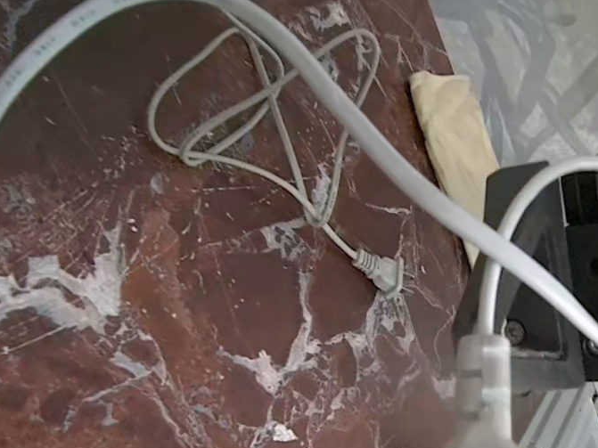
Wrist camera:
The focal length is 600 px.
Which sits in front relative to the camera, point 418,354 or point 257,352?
point 257,352
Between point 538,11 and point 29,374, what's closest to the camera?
point 29,374
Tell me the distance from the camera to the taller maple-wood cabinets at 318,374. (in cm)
not in frame
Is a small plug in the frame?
yes
